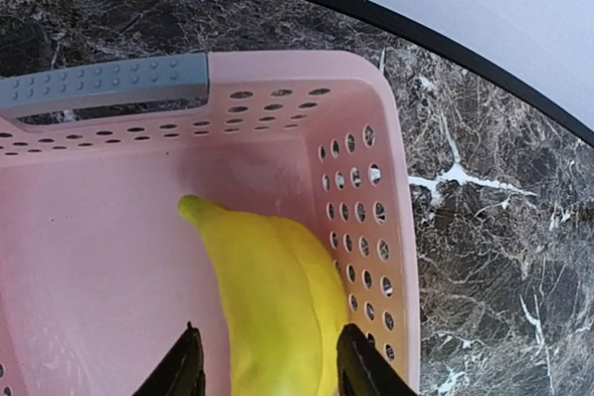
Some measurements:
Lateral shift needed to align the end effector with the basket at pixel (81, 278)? 10.2 cm to the left
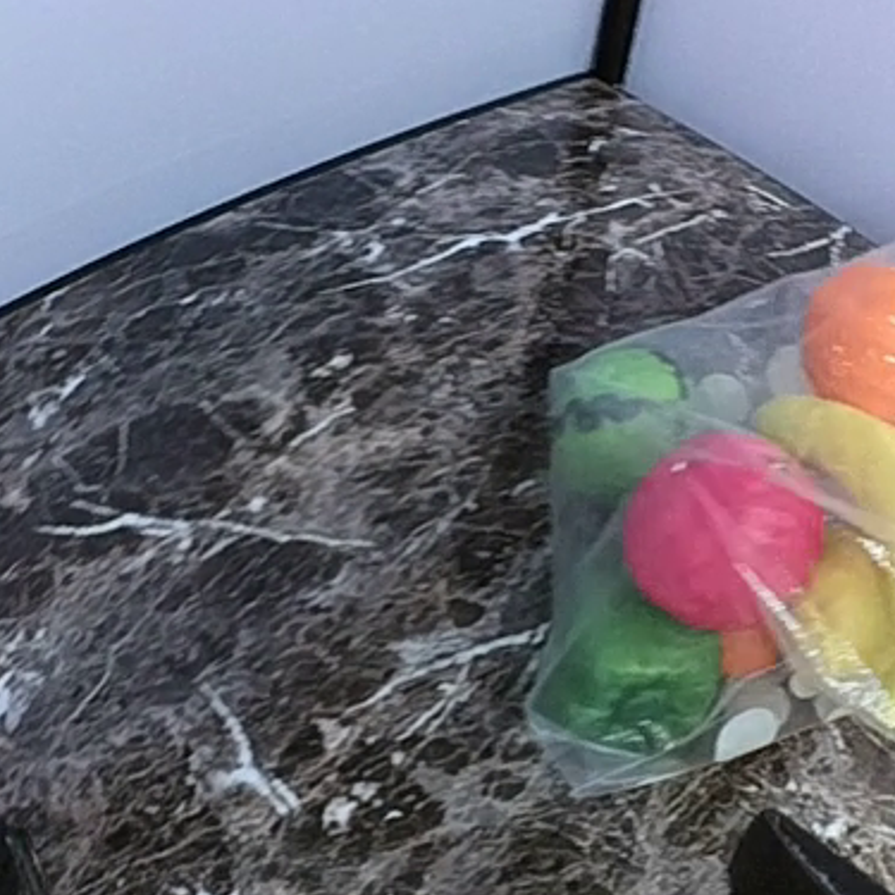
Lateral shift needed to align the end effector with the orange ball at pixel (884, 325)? 19.7 cm to the right
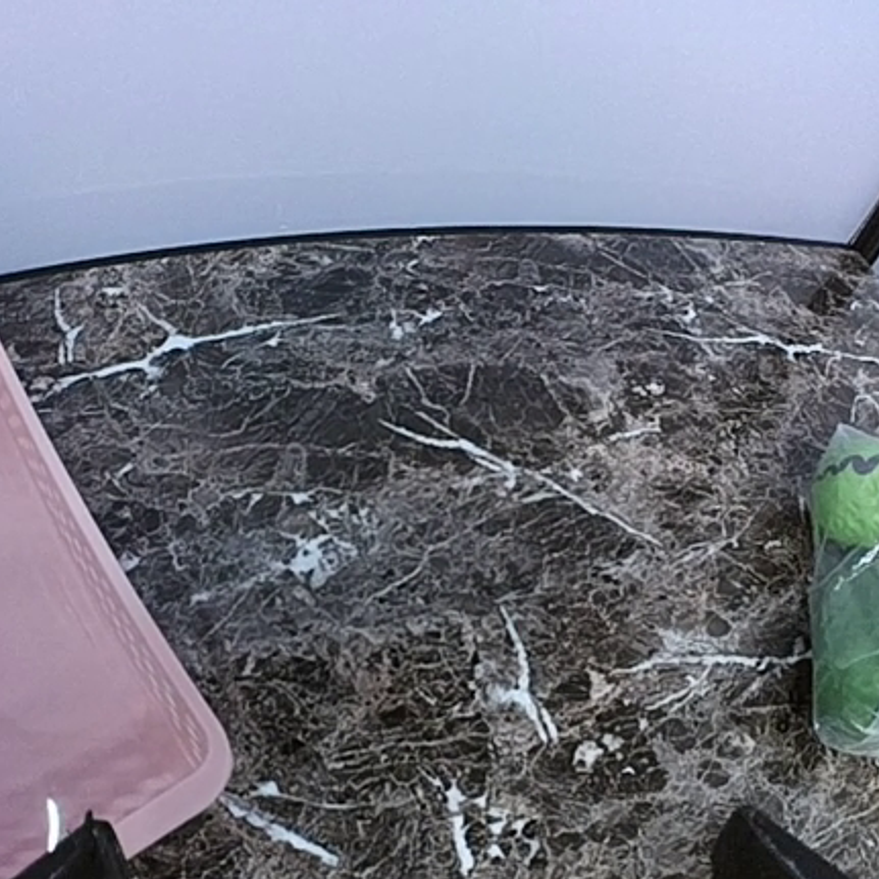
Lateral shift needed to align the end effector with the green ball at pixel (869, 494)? 26.2 cm to the right
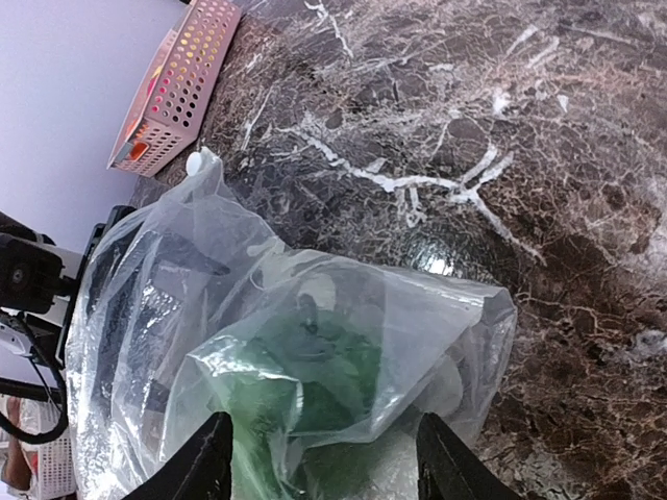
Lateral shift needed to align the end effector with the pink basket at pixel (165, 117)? 19.8 cm to the left
